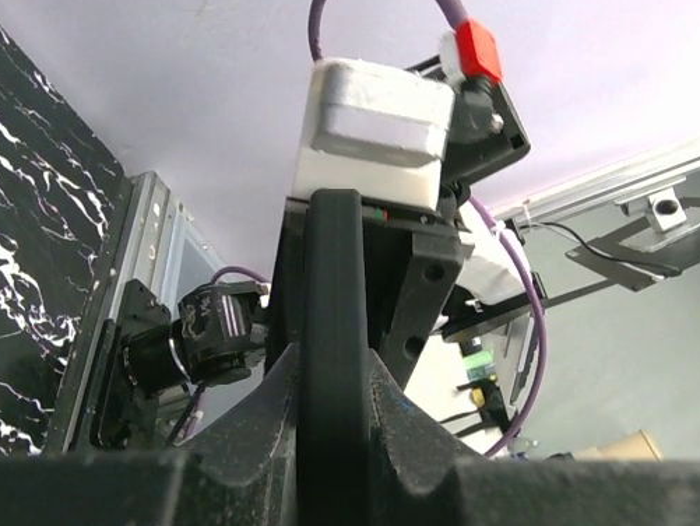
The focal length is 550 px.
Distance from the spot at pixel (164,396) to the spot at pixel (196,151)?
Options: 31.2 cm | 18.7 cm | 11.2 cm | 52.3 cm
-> 31.2 cm
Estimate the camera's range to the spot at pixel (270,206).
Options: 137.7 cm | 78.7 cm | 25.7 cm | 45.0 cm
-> 78.7 cm
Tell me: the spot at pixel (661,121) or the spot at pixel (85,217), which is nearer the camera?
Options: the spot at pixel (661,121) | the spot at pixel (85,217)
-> the spot at pixel (85,217)
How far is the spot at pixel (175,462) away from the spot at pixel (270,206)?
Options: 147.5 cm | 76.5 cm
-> 76.5 cm
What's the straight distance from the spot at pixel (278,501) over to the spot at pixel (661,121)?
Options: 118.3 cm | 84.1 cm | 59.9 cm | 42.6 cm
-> 84.1 cm
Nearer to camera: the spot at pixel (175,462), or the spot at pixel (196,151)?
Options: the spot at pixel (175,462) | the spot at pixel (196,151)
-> the spot at pixel (175,462)
